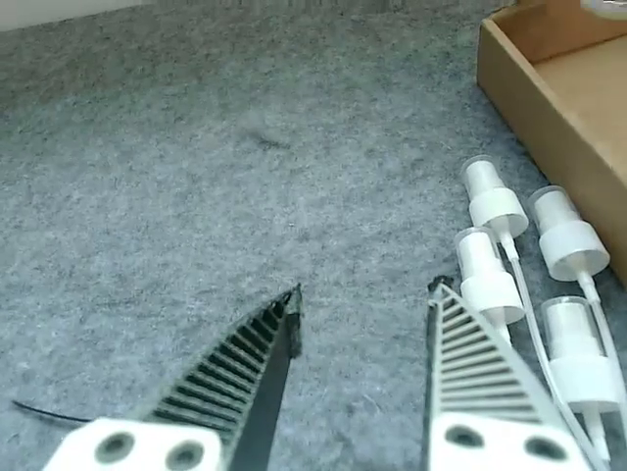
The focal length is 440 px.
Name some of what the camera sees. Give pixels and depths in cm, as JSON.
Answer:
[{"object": "loose spray tops", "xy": [495, 208], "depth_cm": 20.4}]

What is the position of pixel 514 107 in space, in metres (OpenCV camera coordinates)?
(0.107, -0.067, 0.236)

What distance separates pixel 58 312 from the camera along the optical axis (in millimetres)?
238

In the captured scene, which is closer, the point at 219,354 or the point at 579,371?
the point at 219,354

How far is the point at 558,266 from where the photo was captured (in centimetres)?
18.8

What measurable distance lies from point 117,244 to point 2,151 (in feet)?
0.473

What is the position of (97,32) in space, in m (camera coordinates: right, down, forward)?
(-0.185, -0.173, 0.382)

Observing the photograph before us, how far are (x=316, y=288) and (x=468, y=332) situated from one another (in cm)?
11.8

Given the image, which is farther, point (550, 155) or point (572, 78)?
point (572, 78)

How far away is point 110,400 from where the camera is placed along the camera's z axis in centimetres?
20.7

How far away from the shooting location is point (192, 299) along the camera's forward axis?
22.8 cm

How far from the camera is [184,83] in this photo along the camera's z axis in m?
0.323

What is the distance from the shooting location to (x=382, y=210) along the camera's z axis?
0.772ft

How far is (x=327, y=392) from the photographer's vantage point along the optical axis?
19.1cm

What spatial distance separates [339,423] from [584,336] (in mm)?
102

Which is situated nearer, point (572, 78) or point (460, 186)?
point (460, 186)

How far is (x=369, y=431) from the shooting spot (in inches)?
7.09

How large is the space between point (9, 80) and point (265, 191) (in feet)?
0.891
